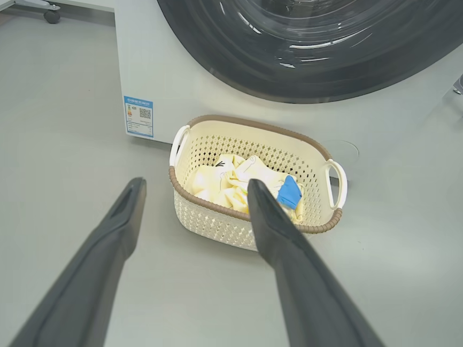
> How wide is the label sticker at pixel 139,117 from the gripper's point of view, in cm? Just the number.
6.8
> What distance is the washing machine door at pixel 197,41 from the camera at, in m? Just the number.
0.423
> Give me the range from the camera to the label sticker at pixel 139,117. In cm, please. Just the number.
59.8
